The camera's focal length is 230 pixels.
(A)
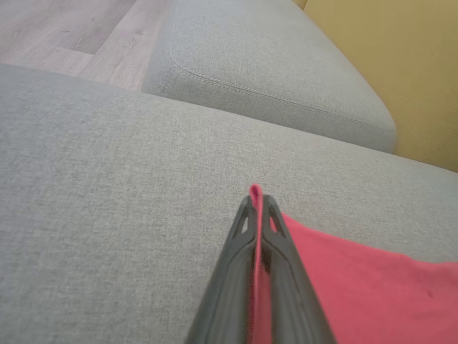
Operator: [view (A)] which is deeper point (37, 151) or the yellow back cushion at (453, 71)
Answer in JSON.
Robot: {"answer": "yellow back cushion at (453, 71)"}
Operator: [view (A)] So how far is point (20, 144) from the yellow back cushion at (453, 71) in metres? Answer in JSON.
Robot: {"answer_m": 0.724}
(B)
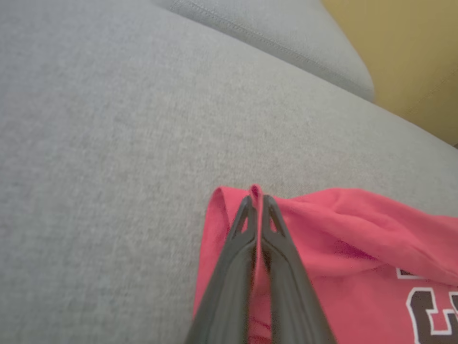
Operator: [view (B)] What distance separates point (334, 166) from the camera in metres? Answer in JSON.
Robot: {"answer_m": 0.192}
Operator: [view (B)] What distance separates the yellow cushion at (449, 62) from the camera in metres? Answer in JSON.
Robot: {"answer_m": 0.472}
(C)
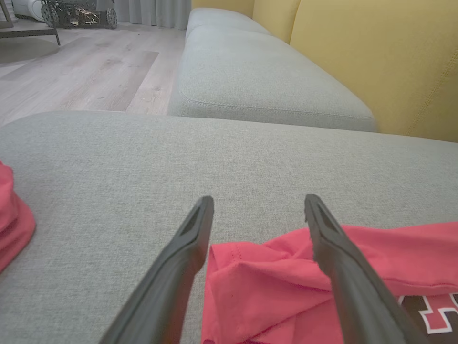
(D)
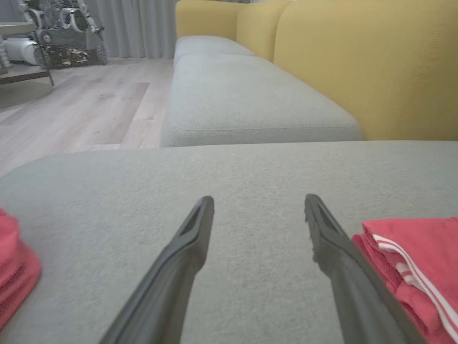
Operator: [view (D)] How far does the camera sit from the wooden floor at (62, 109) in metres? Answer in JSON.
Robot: {"answer_m": 1.615}
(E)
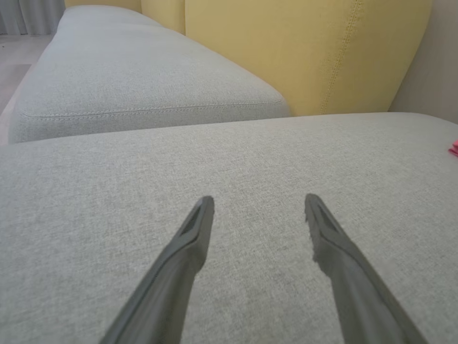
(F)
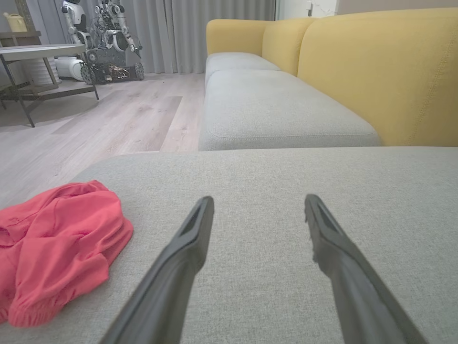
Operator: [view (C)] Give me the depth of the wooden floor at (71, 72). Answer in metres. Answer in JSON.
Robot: {"answer_m": 1.547}
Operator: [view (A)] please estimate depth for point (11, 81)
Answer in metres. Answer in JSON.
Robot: {"answer_m": 0.217}
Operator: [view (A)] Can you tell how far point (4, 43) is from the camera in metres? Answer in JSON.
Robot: {"answer_m": 0.870}
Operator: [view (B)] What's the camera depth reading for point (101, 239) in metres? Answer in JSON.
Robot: {"answer_m": 0.105}
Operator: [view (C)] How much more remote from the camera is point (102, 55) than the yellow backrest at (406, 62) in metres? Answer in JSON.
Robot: {"answer_m": 1.337}
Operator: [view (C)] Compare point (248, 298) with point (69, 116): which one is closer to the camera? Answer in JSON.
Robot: {"answer": "point (248, 298)"}
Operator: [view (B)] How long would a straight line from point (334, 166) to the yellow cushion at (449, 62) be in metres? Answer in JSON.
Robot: {"answer_m": 0.560}
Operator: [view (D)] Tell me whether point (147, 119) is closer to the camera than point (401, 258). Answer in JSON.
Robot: {"answer": false}
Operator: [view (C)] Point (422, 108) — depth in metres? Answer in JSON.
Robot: {"answer_m": 0.544}
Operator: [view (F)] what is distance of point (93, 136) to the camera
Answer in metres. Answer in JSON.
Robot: {"answer_m": 1.556}
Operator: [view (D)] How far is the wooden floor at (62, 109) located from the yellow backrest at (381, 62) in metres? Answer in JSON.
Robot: {"answer_m": 1.802}
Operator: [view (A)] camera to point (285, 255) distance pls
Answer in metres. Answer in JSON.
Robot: {"answer_m": 0.070}
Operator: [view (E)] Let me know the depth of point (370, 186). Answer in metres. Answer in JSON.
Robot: {"answer_m": 0.200}
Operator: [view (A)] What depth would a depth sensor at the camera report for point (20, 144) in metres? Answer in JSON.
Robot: {"answer_m": 0.168}
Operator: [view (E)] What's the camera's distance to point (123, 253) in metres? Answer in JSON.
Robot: {"answer_m": 0.137}
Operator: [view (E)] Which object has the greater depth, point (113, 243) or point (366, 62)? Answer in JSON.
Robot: {"answer": "point (366, 62)"}
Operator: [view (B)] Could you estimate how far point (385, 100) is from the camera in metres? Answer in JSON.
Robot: {"answer_m": 0.605}
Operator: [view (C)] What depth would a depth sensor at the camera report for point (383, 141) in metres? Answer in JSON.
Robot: {"answer_m": 0.385}
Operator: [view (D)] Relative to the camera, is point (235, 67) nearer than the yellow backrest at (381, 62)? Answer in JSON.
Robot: {"answer": false}
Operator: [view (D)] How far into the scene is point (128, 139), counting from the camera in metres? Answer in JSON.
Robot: {"answer_m": 1.274}
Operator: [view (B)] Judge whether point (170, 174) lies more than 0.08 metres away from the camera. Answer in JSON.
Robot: {"answer": true}
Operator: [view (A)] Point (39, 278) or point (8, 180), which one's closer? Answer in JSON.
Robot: {"answer": "point (39, 278)"}
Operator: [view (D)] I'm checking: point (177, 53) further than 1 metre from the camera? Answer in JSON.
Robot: {"answer": true}
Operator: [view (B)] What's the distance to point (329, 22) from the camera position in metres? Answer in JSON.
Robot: {"answer_m": 0.662}
